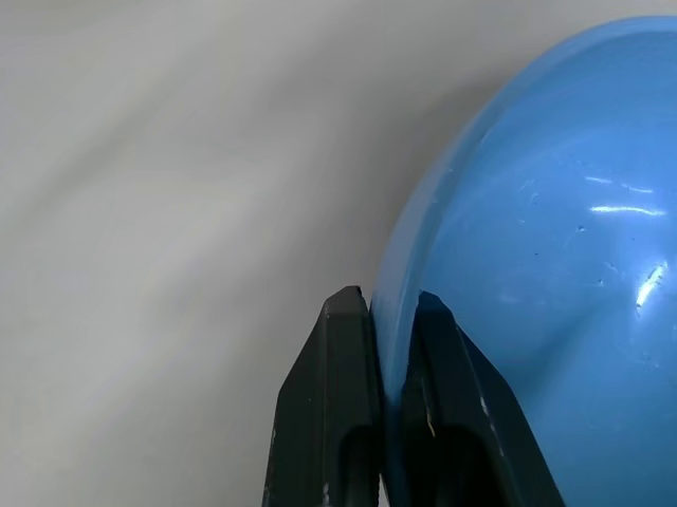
How much distance separates the camera from pixel (296, 364) (meters)? A rough figure will do. Leave out the unit.
=> 0.07
How much distance separates the camera from pixel (449, 369) (meters)? A rough figure will do. Leave out the unit.
=> 0.07
How much distance separates the camera from pixel (615, 288) (meters)? A rough figure will do. Leave out the unit.
=> 0.13
How much distance separates the camera from pixel (246, 192) (meters)? A rough figure will do. Leave out the unit.
=> 0.15
How much distance separates the camera from pixel (669, 186) (meters)? A rough figure will do. Leave out the unit.
=> 0.13
How much distance separates the camera from pixel (423, 357) (meters)? A rough figure will do. Leave out the unit.
=> 0.07
Find the depth of pixel (622, 148). (in meters) A rough figure will do. Leave out the unit.
=> 0.12
